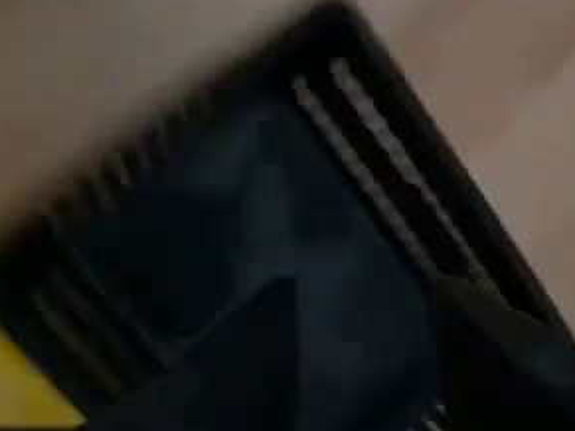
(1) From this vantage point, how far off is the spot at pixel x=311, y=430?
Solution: 234 mm
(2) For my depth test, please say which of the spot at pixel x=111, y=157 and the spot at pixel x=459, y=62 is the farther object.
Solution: the spot at pixel x=459, y=62
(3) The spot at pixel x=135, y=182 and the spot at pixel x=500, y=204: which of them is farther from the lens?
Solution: the spot at pixel x=500, y=204
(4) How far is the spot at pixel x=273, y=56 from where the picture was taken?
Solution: 220 mm
